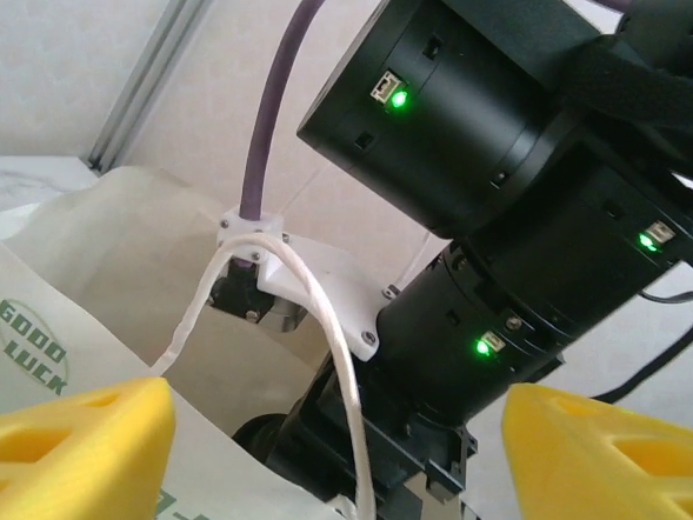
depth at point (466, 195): 129 millimetres
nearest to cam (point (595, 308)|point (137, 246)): Point (595, 308)
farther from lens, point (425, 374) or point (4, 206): Point (4, 206)
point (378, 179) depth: 134 millimetres
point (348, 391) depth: 148 millimetres
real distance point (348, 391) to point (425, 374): 33 millimetres
